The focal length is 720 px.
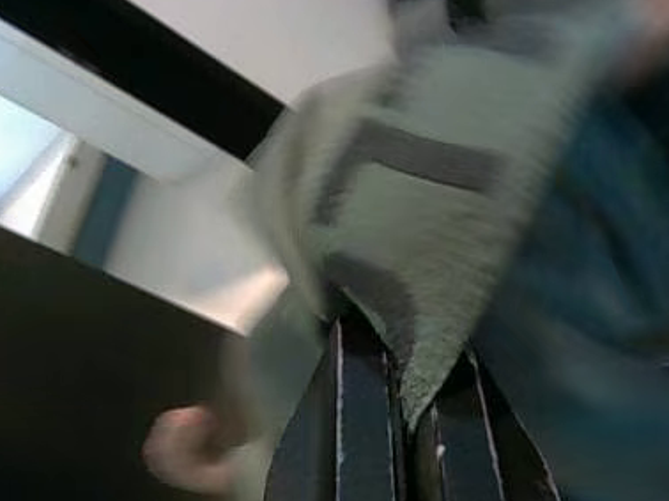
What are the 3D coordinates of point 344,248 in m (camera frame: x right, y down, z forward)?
(0.001, 0.000, 0.098)

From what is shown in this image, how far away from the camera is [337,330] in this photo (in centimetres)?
8.5

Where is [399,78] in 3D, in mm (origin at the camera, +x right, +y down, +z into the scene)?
(10, -28, 114)

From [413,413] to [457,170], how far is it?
3.2 centimetres

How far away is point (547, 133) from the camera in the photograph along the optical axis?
0.092 m

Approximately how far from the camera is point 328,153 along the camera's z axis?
0.366ft

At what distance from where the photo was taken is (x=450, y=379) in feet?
0.271

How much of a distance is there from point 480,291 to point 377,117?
1.46 inches

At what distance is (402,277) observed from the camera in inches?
3.50

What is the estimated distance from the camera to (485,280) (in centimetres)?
8.4

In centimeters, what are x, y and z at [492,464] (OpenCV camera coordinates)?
(1.7, 2.2, 7.6)

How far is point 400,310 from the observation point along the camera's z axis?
0.284 ft

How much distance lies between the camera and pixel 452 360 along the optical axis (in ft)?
0.265

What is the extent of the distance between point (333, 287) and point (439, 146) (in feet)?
0.081

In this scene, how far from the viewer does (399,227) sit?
0.093 metres

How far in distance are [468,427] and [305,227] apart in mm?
42
